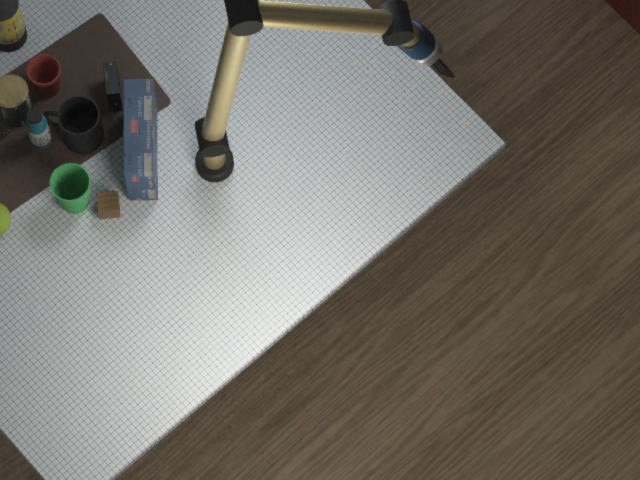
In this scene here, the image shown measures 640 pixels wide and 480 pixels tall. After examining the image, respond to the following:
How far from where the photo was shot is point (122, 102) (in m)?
4.649

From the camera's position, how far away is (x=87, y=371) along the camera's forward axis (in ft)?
14.617

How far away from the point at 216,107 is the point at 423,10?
148.2 centimetres

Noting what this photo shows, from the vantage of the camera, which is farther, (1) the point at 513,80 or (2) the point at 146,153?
(1) the point at 513,80

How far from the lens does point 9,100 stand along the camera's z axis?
4529 mm

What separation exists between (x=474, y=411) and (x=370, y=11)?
59.06 inches

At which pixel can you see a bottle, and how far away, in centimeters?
[38,129], 452.2 centimeters

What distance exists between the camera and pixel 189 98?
4.656m

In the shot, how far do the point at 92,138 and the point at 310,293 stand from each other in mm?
544

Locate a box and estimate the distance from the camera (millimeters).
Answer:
(112,86), 4561 millimeters

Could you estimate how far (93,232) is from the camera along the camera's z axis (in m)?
4.555

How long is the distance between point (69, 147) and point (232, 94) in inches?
20.06

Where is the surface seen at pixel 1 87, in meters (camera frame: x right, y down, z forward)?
(-0.645, -0.309, 4.539)

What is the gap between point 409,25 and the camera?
13.444ft

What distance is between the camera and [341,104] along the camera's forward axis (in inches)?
183.22

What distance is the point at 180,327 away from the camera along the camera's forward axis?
448.7cm

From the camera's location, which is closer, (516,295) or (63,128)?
(63,128)

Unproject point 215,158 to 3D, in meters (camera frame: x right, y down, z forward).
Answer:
(-0.210, -0.164, 4.511)
